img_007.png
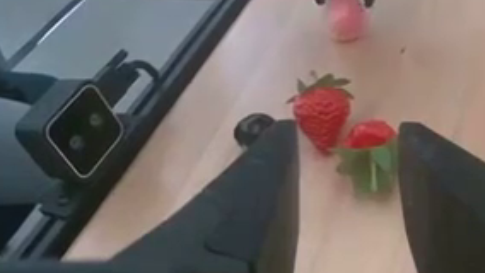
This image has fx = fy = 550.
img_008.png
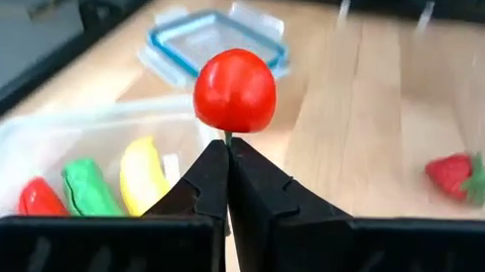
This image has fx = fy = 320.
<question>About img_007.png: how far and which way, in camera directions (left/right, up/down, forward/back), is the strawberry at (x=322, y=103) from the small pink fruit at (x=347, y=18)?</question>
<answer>2.1 cm to the left; 5.3 cm down; 7.6 cm back</answer>
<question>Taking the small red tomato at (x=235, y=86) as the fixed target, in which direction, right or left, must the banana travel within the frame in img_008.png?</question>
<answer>right</answer>
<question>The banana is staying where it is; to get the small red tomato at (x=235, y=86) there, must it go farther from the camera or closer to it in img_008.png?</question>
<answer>farther</answer>
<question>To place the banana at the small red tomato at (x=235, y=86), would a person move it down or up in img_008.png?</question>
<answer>up</answer>
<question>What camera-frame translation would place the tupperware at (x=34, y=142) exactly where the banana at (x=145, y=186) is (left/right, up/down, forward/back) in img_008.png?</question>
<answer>10.2 cm to the right; 2.4 cm down; 4.8 cm back</answer>
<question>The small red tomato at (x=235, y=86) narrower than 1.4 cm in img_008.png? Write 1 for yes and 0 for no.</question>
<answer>0</answer>
